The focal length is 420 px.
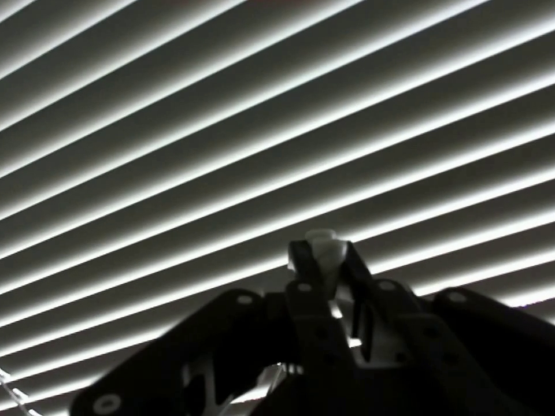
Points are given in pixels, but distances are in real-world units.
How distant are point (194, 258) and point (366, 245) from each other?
0.490ft

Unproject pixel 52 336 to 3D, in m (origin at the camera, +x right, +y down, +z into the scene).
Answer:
(-0.236, 0.135, 0.428)

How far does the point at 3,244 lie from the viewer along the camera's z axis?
1.301 feet

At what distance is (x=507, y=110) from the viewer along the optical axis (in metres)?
0.306

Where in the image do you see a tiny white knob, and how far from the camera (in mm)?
(328, 249), 159 mm

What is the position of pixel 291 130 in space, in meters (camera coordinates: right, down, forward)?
(0.010, -0.059, 0.327)

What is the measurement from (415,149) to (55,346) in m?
0.401

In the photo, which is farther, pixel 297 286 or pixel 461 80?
pixel 461 80

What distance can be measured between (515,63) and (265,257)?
23.1 centimetres

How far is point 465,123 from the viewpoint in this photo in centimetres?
31.2

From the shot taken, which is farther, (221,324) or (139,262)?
(139,262)

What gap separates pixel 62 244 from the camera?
1.271ft

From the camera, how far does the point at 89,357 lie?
0.433 metres

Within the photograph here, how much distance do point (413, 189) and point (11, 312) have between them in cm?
41.1

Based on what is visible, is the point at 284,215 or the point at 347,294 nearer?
the point at 347,294

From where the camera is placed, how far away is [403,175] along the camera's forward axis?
330mm

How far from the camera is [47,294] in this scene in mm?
410

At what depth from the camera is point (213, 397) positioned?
10.6cm
